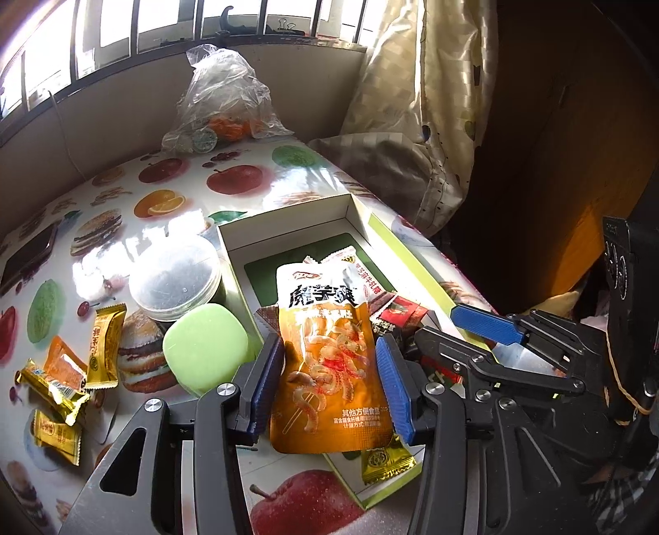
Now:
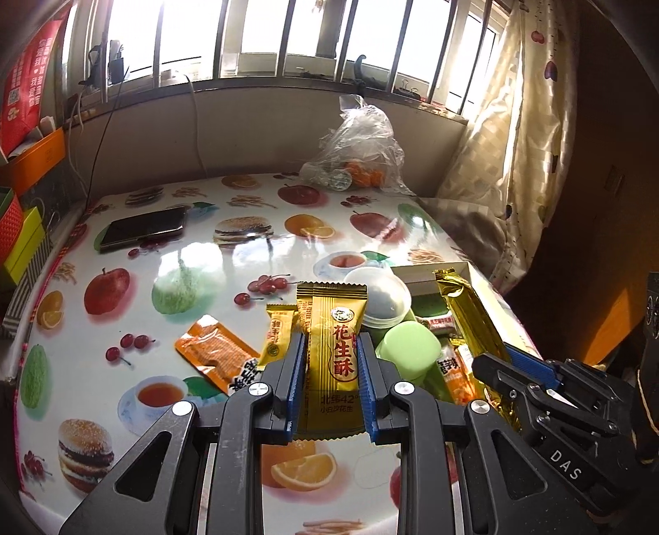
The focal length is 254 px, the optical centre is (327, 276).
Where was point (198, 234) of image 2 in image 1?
[62, 248]
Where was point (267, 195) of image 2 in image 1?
[128, 182]
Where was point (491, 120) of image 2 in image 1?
[393, 40]
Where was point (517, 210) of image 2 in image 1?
[438, 131]
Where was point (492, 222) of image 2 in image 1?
[409, 149]
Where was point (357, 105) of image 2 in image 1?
[206, 54]
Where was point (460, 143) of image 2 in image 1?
[360, 72]
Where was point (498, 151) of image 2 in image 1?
[407, 73]
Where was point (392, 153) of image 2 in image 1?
[253, 93]
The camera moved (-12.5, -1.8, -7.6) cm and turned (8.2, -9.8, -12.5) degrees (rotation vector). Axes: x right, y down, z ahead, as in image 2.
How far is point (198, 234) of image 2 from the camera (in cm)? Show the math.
In image 1: (62, 248)
Lens distortion: too large to triangulate
Estimated depth ≈ 34.8 cm
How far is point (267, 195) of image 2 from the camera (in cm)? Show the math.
In image 1: (128, 182)
Lens distortion: too large to triangulate
Estimated depth ≈ 45.4 cm
